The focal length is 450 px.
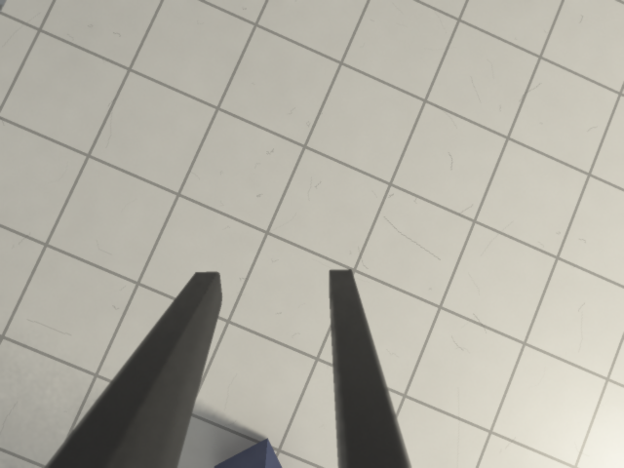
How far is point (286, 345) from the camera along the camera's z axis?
234mm

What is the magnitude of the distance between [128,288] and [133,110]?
0.300 ft

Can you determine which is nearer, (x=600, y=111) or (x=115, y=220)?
(x=115, y=220)

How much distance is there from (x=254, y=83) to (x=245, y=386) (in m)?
0.158

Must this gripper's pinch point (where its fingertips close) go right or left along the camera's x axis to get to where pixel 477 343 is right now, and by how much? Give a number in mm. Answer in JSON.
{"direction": "right", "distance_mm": 96}

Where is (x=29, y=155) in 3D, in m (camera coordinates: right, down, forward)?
(-0.143, -0.040, 0.231)

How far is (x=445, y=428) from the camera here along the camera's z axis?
23.7 centimetres

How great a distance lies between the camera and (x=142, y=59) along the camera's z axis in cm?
23.7

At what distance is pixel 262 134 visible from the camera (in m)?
0.239

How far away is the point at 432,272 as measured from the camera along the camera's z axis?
24.1 cm

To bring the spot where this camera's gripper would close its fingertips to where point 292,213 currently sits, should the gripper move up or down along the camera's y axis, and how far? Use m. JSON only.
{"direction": "up", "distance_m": 0.023}

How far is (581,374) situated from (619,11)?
8.00 inches

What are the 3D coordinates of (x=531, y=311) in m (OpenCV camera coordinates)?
(0.118, 0.041, 0.243)

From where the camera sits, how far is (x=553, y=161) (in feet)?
0.816

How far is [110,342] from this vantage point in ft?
0.750

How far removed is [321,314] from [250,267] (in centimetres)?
4.4

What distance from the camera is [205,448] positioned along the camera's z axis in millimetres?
229

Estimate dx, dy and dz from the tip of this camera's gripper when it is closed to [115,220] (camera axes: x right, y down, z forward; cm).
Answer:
(-9.1, -1.9, 12.5)

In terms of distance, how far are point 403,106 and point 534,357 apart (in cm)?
15.1

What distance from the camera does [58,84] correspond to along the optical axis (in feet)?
0.766

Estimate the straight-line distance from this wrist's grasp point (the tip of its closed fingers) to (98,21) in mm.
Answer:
205

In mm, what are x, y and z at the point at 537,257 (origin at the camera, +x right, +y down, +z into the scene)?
(122, 13, 245)
